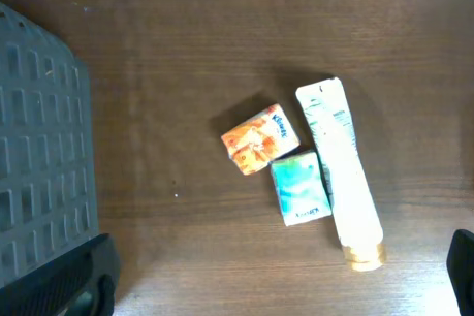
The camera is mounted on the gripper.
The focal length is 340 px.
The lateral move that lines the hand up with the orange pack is 1 inch left.
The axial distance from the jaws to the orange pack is 10 inches.
